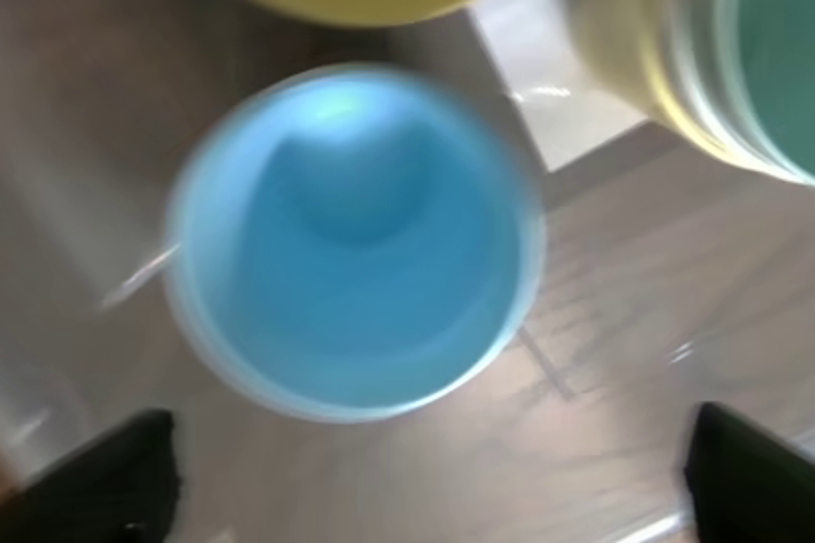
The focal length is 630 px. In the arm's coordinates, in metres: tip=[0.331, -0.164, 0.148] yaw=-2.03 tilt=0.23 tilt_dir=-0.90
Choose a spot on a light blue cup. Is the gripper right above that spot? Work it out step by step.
Light blue cup: at (356, 220)
Going straight down, the gripper lands at: (376, 213)
Gap right in the image: about -0.007 m
Gap up in the image: about -0.004 m
Image right, in the arm's axes = (cos(yaw), sin(yaw)) = (cos(-2.03), sin(-2.03)) = (-0.443, -0.896)
Image up, in the arm's axes = (-sin(yaw), cos(yaw)) = (0.896, -0.443)
Move = gap right * image right + gap up * image up = -0.007 * (-0.443, -0.896) + (-0.004) * (0.896, -0.443) = (0.000, 0.008) m
New position = tip + move = (0.331, -0.164) + (0.000, 0.008) = (0.331, -0.156) m
Length of the move = sqrt(0.000^2 + 0.008^2) = 0.008 m
Lined up (within 0.02 m)? 0.008 < 0.02, so yes
